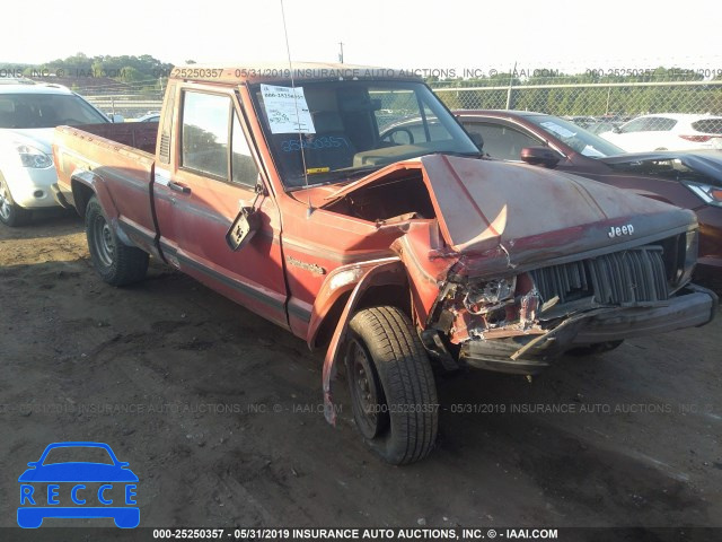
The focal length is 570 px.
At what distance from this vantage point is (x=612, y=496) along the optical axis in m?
2.78

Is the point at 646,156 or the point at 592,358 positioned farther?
the point at 646,156

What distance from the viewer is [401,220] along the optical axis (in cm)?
292

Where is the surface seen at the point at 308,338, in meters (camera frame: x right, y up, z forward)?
(-0.30, -0.39, 3.29)

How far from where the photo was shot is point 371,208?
351 cm

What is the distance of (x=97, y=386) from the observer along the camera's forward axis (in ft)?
12.7

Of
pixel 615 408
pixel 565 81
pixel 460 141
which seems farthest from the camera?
pixel 565 81

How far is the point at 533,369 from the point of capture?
2.54 metres

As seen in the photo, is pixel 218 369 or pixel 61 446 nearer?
pixel 61 446

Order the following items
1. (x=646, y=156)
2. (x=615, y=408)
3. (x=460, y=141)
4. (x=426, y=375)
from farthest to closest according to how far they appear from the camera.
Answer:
(x=646, y=156) > (x=460, y=141) > (x=615, y=408) > (x=426, y=375)

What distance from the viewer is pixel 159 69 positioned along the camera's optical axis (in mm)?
21125

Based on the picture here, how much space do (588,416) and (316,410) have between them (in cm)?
166

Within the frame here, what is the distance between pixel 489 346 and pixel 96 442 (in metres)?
2.30

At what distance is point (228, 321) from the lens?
4.89 m

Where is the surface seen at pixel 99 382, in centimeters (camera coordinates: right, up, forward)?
(-180, -76, 392)

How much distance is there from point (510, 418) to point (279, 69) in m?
2.84

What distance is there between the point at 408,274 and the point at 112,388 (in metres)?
2.33

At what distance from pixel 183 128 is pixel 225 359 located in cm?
179

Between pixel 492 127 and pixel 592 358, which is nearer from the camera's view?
pixel 592 358

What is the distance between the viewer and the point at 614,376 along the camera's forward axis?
12.9ft

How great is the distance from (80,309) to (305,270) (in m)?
2.92

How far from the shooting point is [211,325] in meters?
4.81

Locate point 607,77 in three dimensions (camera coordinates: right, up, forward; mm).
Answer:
(5667, 4448, 13109)
